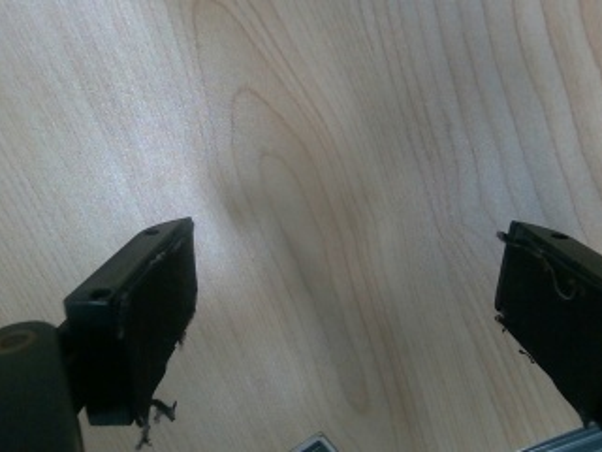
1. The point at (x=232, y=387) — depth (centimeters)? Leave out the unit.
15.3
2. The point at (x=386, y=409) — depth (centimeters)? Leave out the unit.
15.9
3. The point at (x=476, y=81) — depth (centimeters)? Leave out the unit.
13.4
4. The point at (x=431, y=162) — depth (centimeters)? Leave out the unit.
13.9
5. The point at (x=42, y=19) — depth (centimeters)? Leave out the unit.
12.5
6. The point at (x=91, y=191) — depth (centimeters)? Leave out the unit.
13.6
